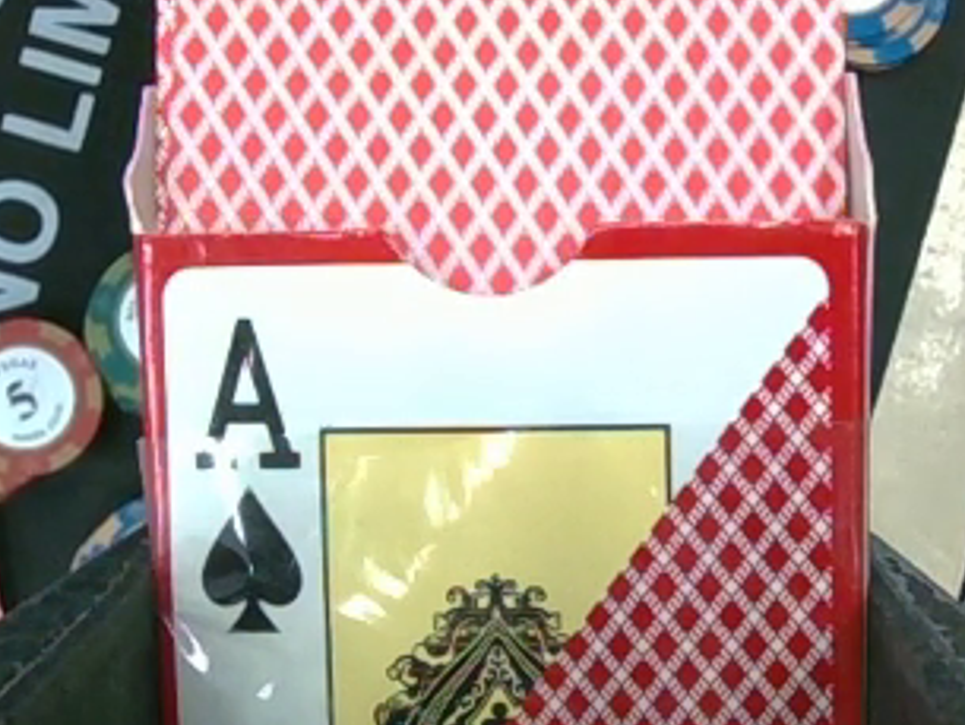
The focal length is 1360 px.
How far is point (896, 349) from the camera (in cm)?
36.6
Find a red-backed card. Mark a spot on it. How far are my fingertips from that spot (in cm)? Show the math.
Where the fingertips would meet: at (517, 552), depth ≈ 14.8 cm
Red-backed card: at (507, 523), depth ≈ 11.8 cm
Ahead = object depth - fingertip depth = 11.8 - 14.8 = -3.0 cm
Right of the fingertips ≈ 0.1 cm
Down from the fingertips ≈ -0.7 cm
Distance = sqrt(ahead^2 + right^2 + down^2) = sqrt((-3.0)^2 + 0.1^2 + (-0.7)^2) = 3.1 cm
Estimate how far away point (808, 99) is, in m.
0.119
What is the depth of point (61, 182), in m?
0.360
